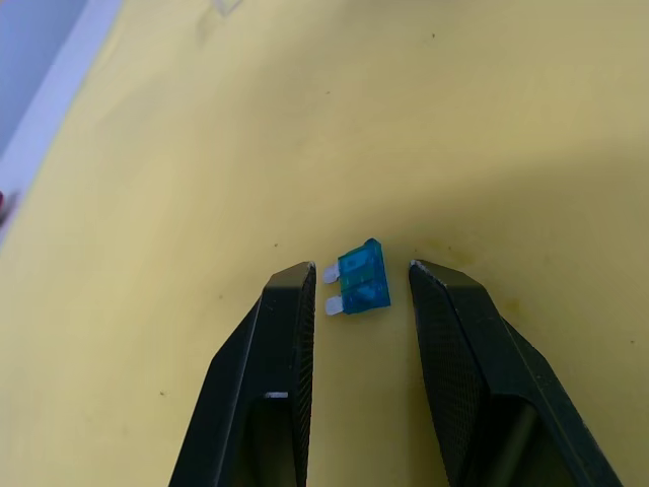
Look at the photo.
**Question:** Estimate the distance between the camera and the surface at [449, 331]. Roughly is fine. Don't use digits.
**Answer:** Seven centimetres.

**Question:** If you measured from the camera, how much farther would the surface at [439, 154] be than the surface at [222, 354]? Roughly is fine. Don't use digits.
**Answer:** Five centimetres.

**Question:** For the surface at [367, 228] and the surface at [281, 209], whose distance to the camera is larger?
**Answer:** The surface at [281, 209].

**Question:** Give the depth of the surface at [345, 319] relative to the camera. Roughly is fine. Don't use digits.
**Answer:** Eleven centimetres.

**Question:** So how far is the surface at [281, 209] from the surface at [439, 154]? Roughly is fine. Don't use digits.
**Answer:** Six centimetres.

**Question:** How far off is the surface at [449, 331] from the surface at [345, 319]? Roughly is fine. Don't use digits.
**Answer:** Four centimetres.

